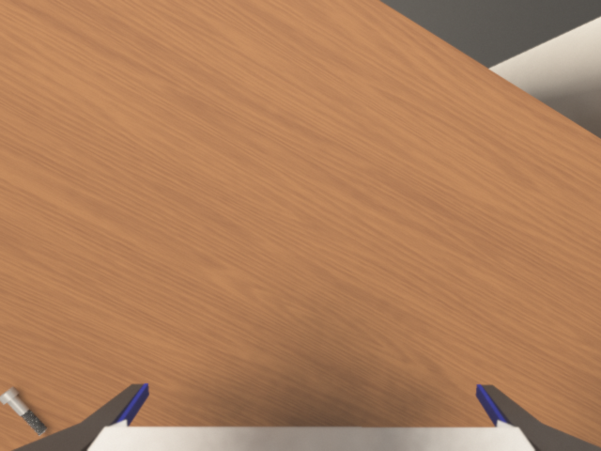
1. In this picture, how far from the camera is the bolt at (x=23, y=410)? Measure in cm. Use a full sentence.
The estimated depth of the bolt at (x=23, y=410) from the camera is 25.5 cm.
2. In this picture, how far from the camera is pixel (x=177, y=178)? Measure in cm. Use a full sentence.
The estimated depth of pixel (x=177, y=178) from the camera is 23.5 cm.
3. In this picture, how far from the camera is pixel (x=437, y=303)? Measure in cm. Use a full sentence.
The estimated depth of pixel (x=437, y=303) from the camera is 24.3 cm.
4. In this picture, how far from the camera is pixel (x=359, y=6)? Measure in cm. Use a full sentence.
The estimated depth of pixel (x=359, y=6) from the camera is 21.6 cm.
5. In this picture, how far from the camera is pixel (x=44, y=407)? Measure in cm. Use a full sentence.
The estimated depth of pixel (x=44, y=407) from the camera is 26.2 cm.
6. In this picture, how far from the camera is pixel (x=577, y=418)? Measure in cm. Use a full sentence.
The estimated depth of pixel (x=577, y=418) from the camera is 25.4 cm.
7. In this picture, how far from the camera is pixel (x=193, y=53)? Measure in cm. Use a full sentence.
The camera's distance to pixel (x=193, y=53) comes out to 22.3 cm.
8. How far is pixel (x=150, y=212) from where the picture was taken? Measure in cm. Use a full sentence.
The estimated depth of pixel (x=150, y=212) from the camera is 23.8 cm.
